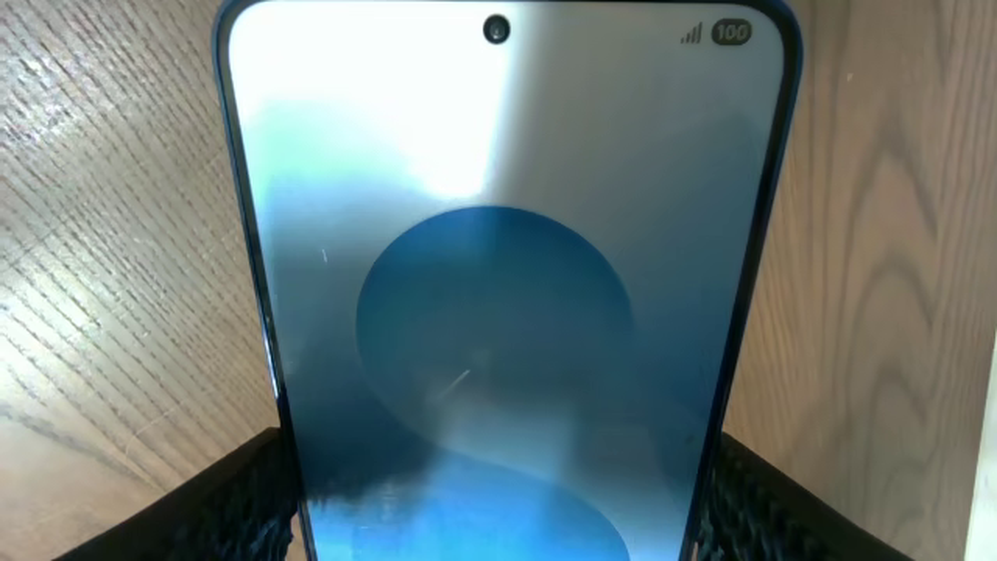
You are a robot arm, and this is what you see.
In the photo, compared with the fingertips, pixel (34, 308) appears higher.
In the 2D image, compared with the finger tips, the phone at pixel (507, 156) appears higher.
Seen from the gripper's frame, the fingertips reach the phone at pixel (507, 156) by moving 2 millimetres to the right, 57 millimetres up and 0 millimetres back.
